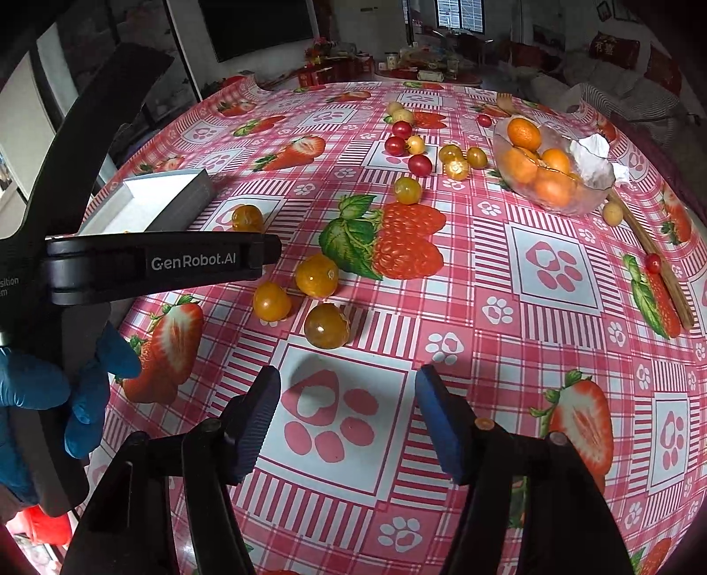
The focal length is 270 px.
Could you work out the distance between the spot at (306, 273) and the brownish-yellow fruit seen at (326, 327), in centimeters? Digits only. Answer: 3.5
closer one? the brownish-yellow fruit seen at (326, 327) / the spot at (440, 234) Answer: brownish-yellow fruit seen at (326, 327)
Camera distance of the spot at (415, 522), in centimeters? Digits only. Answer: 8.7
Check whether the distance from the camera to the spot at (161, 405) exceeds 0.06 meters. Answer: yes
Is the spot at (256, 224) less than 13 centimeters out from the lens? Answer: no
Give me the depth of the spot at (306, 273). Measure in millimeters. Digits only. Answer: 146
